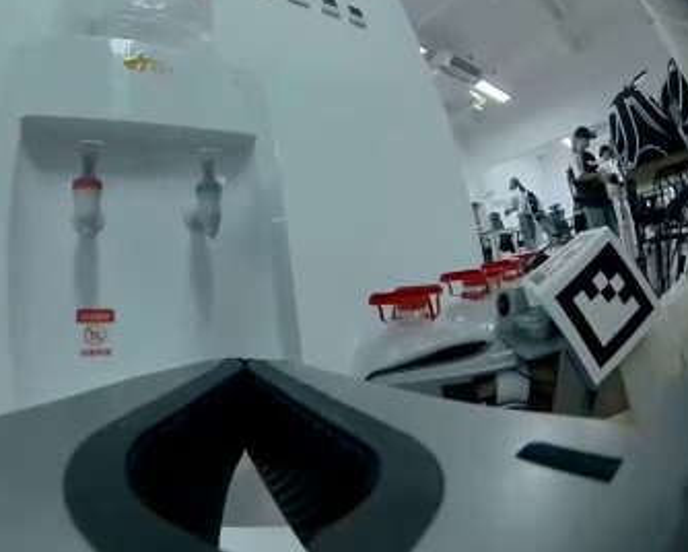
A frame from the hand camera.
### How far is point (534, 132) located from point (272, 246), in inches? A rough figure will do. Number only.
292

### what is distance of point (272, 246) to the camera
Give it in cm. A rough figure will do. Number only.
33

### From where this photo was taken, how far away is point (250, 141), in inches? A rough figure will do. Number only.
12

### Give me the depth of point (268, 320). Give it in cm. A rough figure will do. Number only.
33

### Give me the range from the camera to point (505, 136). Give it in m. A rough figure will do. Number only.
6.24

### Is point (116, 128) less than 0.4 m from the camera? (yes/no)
Yes

